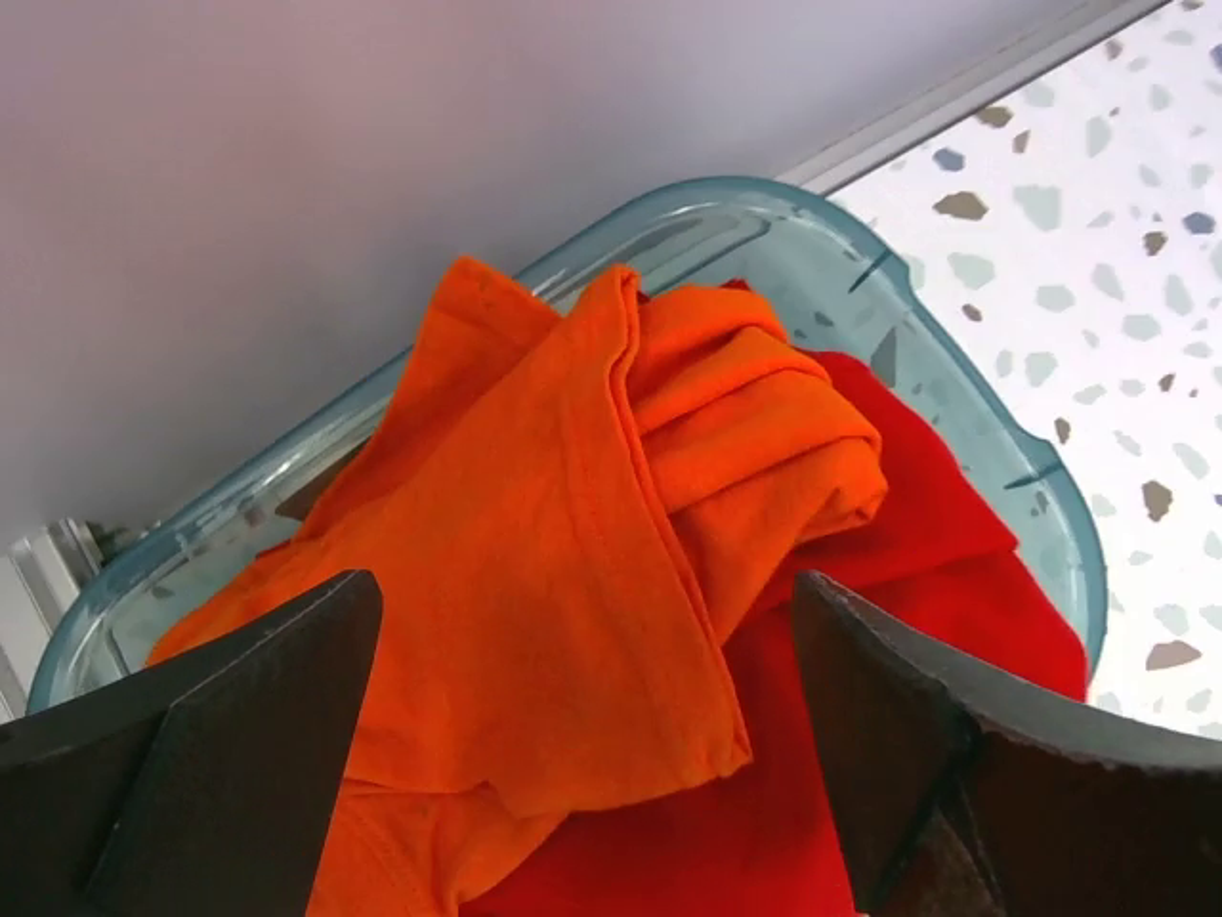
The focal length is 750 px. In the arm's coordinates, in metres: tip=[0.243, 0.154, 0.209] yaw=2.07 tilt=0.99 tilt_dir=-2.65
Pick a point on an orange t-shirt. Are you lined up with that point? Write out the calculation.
Orange t-shirt: pixel (575, 554)
Going straight down, the gripper lands at: (586, 585)
Offset right in the picture ≈ -0.003 m
Offset up in the picture ≈ 0.007 m
Picture right, in the arm's axes = (cos(yaw), sin(yaw)) = (cos(2.07), sin(2.07)) = (-0.479, 0.878)
Picture up, in the arm's axes = (-sin(yaw), cos(yaw)) = (-0.878, -0.479)
Move = offset right × picture right + offset up × picture up = -0.003 × (-0.479, 0.878) + 0.007 × (-0.878, -0.479) = (-0.005, -0.006) m
New position = tip + move = (0.243, 0.154) + (-0.005, -0.006) = (0.238, 0.148) m
Length of the move = √((-0.005)² + (-0.006)²) = 0.008 m
Lined up (within 0.02 m)? 0.008 < 0.02, so yes
